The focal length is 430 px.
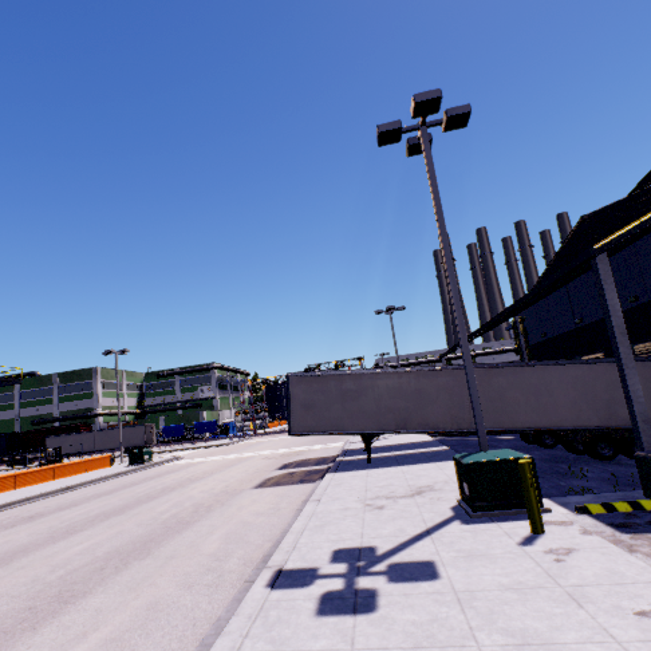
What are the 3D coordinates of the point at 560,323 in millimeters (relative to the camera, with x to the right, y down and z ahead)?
(13973, 24, 27123)

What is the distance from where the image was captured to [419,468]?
51.1ft

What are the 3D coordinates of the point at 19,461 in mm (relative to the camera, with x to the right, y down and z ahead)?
(-42950, 19241, 55774)

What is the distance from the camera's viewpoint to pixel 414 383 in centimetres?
1876

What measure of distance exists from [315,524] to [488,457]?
398 centimetres

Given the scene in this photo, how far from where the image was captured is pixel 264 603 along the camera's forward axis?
5618 millimetres

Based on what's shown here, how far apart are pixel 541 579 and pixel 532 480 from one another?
212 cm

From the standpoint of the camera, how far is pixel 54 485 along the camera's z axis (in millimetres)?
23935

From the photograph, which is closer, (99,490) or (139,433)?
(99,490)

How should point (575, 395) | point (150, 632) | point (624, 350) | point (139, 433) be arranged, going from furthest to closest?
1. point (139, 433)
2. point (575, 395)
3. point (624, 350)
4. point (150, 632)

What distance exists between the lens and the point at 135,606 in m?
6.52

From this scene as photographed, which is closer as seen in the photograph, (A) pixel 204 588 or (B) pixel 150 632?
(B) pixel 150 632

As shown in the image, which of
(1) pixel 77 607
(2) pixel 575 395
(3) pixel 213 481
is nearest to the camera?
(1) pixel 77 607

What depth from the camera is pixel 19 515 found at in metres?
16.5

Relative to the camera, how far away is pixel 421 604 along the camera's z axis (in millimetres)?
5220

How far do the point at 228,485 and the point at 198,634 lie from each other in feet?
43.8

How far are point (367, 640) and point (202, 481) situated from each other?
1775 cm

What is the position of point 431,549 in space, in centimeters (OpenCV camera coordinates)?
(173, 373, 710)

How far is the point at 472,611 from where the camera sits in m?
4.96

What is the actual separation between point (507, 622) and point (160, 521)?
35.7 ft

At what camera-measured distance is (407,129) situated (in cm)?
1220

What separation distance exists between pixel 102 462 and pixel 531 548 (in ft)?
113

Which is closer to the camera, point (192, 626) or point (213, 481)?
point (192, 626)
